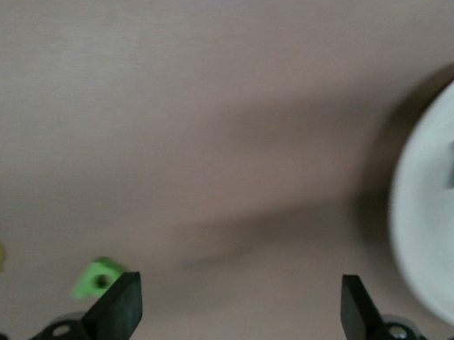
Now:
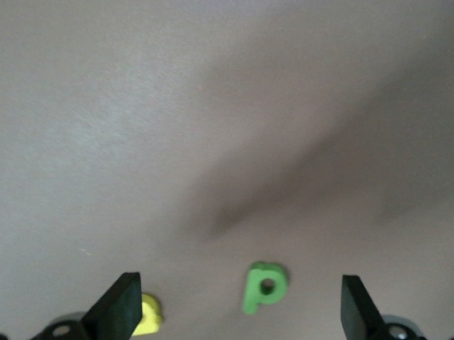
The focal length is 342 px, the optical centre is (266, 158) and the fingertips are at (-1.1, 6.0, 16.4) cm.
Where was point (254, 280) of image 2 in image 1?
[92, 272]
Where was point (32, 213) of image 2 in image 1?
out of view
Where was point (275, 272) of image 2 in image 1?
[112, 273]
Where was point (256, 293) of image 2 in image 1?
[88, 283]
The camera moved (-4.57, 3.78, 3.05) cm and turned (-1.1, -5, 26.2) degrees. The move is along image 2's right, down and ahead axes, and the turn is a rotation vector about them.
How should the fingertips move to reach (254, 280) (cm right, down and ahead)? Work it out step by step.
Match in image 1: (92, 272)
Lens distortion: small
With the camera's turn undone = (92, 272) rotated by (1.1, 5, -26.2) degrees = (191, 317)
Parallax in x = 191 - 254 = -63 px
Pixels from centre = 191 - 266 = -75 px
Depth = (focal length * move right - pixels from centre * move ahead) / parallax = (342 * (-4.57) - (-75) * 3.05) / (-63) = (-1562.94 - (-228.75)) / (-63) = -1334.19 / (-63) = 21.2 cm
Right of the camera = (x - centre x) * depth / focal length = (254 - 266) * 21.2 / 342 = -0.7 cm
Down from the camera = (y - centre y) * depth / focal length = (280 - 158) * 21.2 / 342 = 7.6 cm
Offset = (right, down, depth) - fingertips = (-0.7, 7.6, 21.2) - (-1.1, 6.0, 16.4) = (0.4, 1.6, 4.8) cm
Is that point where the fingertips would close? no
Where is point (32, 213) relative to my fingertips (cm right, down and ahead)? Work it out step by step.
Match in image 1: out of view, so can't triangulate
Depth by eye: about 19.7 cm
Right of the camera: about -13.7 cm
Down from the camera: about 3.2 cm
Offset = (right, down, depth) - fingertips = (-13.7, 3.2, 19.7) - (-1.1, 6.0, 16.4) = (-12.6, -2.8, 3.3) cm
Is that point where the fingertips would close? no
